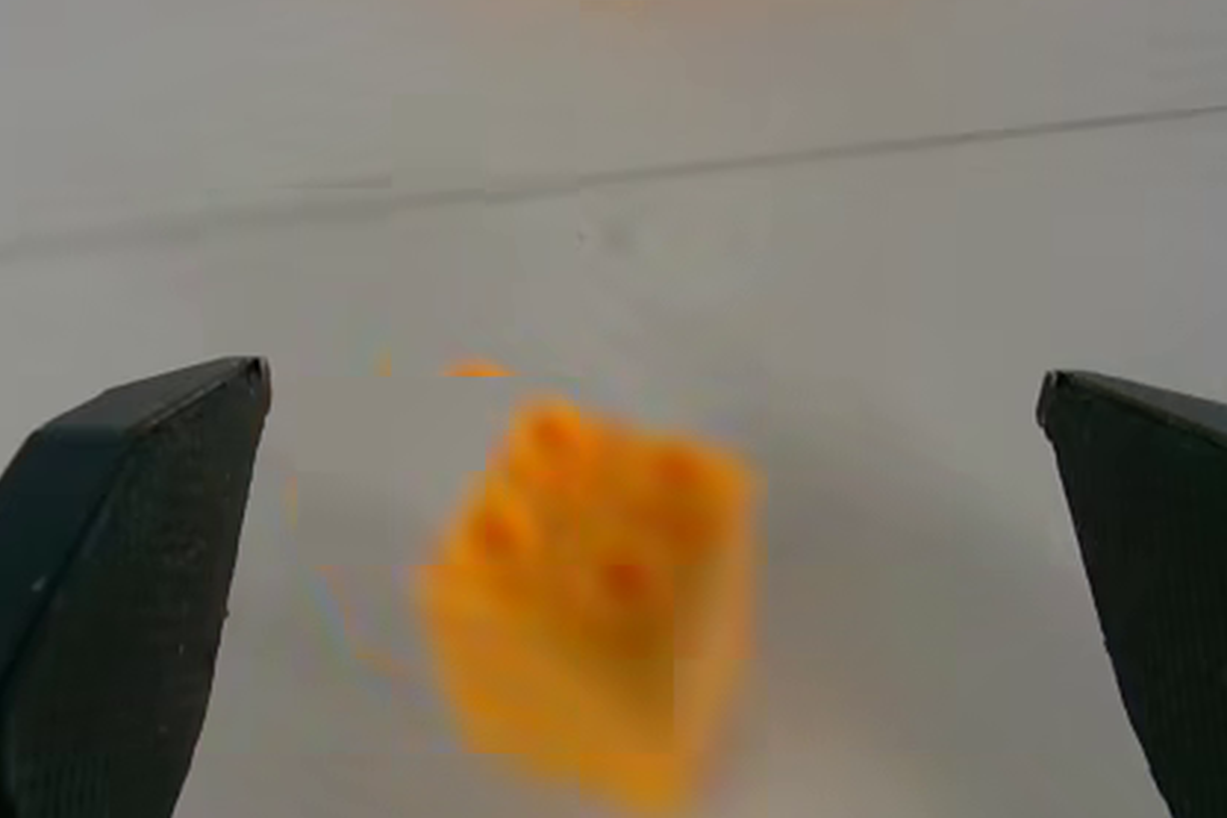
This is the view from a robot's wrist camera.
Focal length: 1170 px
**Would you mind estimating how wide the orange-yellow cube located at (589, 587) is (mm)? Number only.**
48

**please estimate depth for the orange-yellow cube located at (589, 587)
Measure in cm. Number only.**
17.2

